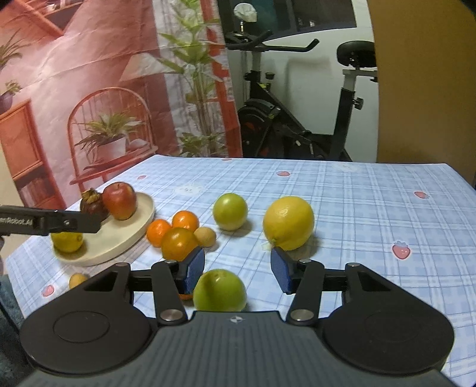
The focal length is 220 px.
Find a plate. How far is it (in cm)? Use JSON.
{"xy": [116, 237], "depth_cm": 30.9}
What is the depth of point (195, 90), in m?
1.065
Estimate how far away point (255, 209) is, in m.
0.336
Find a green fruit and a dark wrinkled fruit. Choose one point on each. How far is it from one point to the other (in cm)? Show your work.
Green fruit: pixel (230, 208), depth: about 27.8 cm
Dark wrinkled fruit: pixel (91, 203), depth: about 32.9 cm
Gap in the image plane: about 24.4 cm
Depth gap = 32.9 - 27.8 = 5.1 cm
Total distance = sqrt(gap in the image plane^2 + depth gap^2) = sqrt(24.4^2 + 5.1^2) = 24.9 cm
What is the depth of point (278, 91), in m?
1.416
